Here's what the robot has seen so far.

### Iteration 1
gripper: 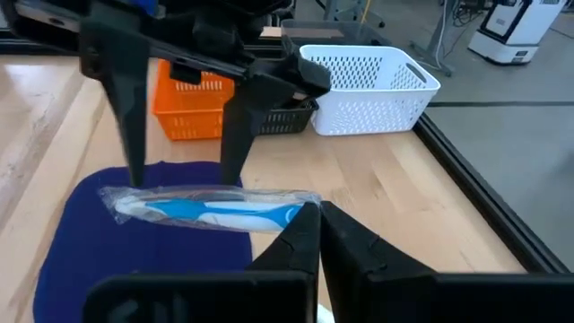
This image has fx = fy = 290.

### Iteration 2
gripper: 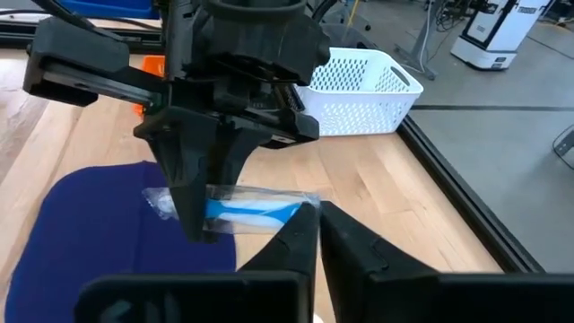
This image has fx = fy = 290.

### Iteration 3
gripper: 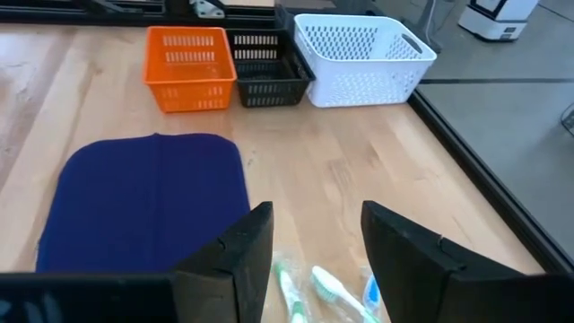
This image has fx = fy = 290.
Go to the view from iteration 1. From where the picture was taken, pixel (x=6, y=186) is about 32 cm away.
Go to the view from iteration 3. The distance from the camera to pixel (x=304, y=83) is 40 cm.
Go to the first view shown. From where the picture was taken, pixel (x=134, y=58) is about 14 cm away.
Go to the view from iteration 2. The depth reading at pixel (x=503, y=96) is 277 cm.
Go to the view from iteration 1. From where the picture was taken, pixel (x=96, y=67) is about 16 cm away.
